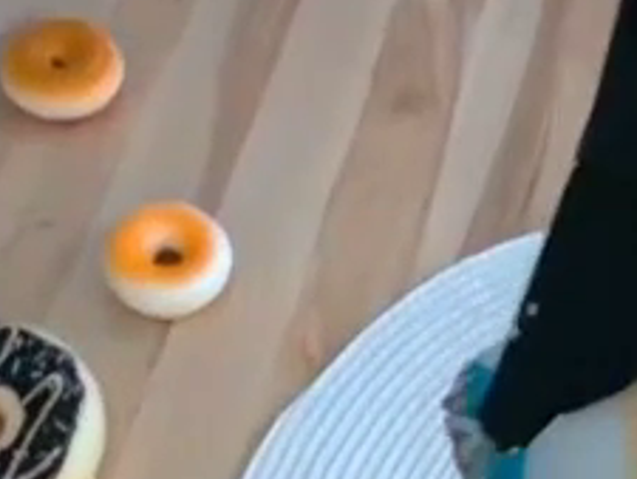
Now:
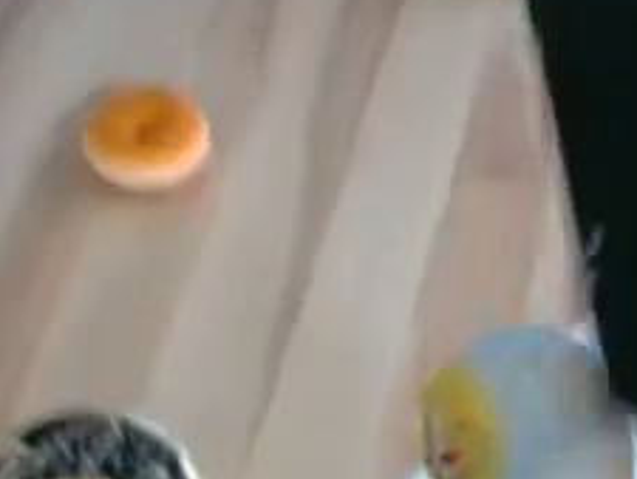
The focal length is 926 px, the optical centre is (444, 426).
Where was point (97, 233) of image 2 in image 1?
[14, 159]
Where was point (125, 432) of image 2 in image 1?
[24, 342]
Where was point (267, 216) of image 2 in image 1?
[178, 147]
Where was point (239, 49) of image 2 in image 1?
out of view
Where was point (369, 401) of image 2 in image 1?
[268, 320]
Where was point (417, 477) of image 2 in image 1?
[310, 391]
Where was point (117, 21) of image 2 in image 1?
out of view
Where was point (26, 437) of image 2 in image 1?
out of view
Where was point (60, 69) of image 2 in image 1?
out of view
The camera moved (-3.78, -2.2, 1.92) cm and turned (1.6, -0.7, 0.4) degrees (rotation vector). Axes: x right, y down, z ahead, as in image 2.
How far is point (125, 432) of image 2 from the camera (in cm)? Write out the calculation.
Same point in image 1: (24, 342)
Lens distortion: small
Corrected for the turn = (24, 342) rotated by (-1.6, 0.7, -0.4) degrees = (38, 371)
Shift in x = 38 - 125 = -87 px
Pixels from centre = 38 - 444 = -406 px
Depth = (focal length * move right - pixels from centre * move ahead) / shift = (926 * (-3.78) - (-406) * 1.92) / (-87) = (-3500.28 - (-779.52)) / (-87) = -2720.76 / (-87) = 31.3 cm
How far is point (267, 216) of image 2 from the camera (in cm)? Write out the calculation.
Same point in image 1: (178, 147)
Lens distortion: small
Corrected for the turn = (178, 147) rotated by (-1.6, 0.7, -0.4) degrees = (190, 178)
Shift in x = 190 - 267 = -77 px
Pixels from centre = 190 - 444 = -254 px
Depth = (focal length * move right - pixels from centre * move ahead) / shift = (926 * (-3.78) - (-254) * 1.92) / (-77) = (-3500.28 - (-487.68)) / (-77) = -3012.6 / (-77) = 39.1 cm
